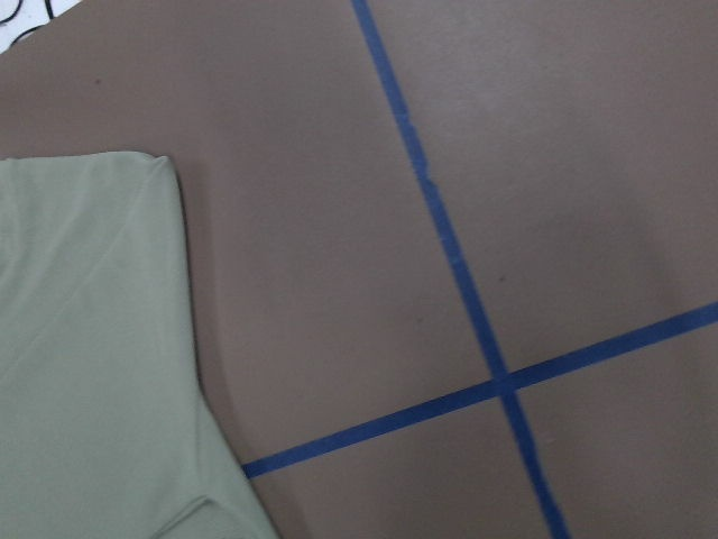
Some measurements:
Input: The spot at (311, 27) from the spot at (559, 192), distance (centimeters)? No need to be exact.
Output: 21 centimeters or so.
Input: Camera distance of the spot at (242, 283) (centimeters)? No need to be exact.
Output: It's roughly 36 centimeters from the lens.
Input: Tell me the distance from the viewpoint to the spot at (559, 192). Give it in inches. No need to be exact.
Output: The spot at (559, 192) sits about 12 inches away.
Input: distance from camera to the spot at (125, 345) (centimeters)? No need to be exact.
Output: The camera is 38 centimeters from the spot at (125, 345).
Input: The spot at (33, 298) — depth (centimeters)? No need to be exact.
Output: 41 centimeters, roughly.
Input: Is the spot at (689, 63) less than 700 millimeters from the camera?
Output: Yes.
